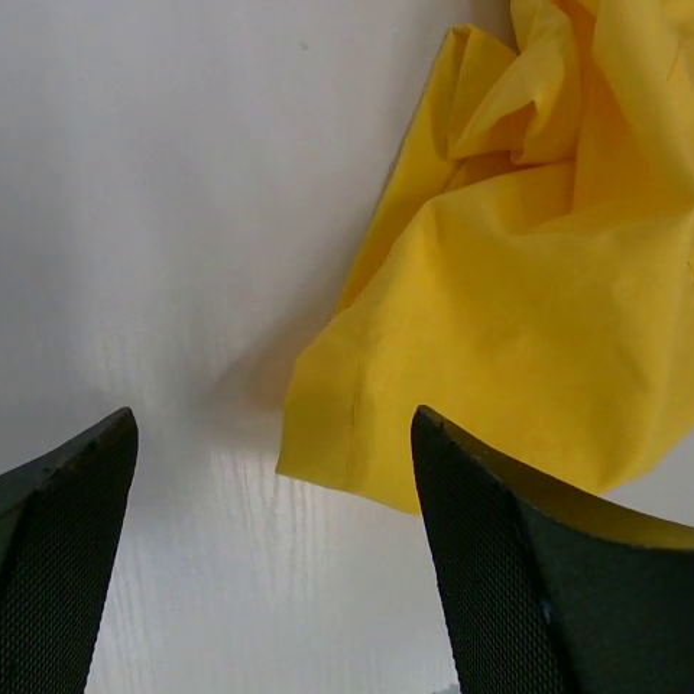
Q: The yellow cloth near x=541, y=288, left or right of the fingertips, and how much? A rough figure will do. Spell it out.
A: right by nine centimetres
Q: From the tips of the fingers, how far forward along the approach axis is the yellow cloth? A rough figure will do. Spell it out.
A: four centimetres
